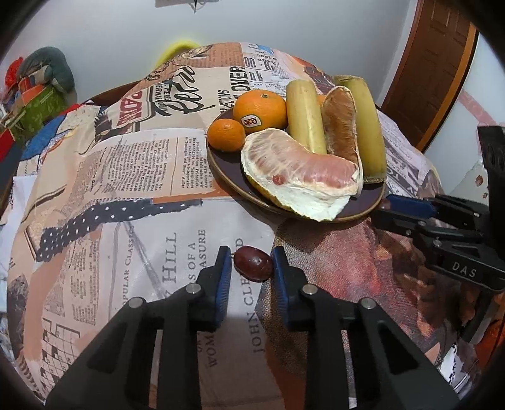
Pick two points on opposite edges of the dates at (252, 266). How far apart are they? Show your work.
Real size ≈ 2.1 cm
Endpoints: (248, 279), (258, 248)
Size in the image = sqrt((258 - 248)^2 + (279 - 248)^2) = 33 px
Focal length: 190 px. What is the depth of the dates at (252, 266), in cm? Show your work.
Depth = focal length * real size / size in the image = 190 * 2.1 / 33 = 12.1 cm
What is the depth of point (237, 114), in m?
0.183
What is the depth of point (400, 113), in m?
1.498
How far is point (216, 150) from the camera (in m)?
0.167
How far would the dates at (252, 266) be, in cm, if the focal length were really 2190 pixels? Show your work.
Depth = focal length * real size / size in the image = 2190 * 2.1 / 33 = 139.4 cm
